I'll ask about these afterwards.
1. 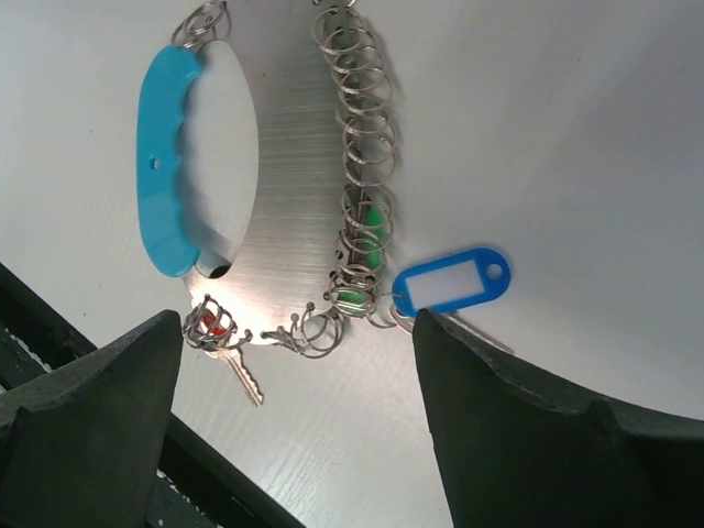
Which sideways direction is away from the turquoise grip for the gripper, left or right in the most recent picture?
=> right
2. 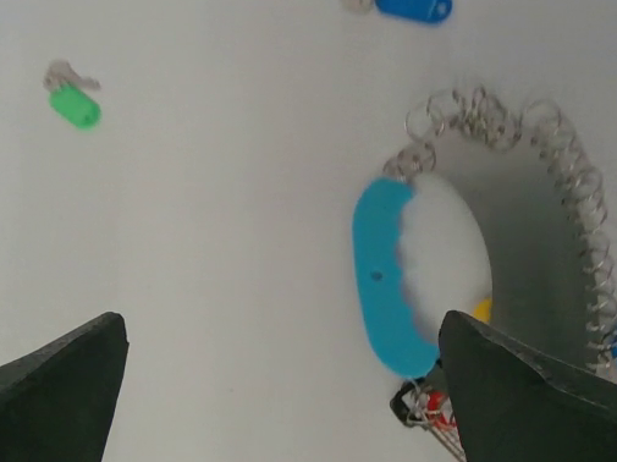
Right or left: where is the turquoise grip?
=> right
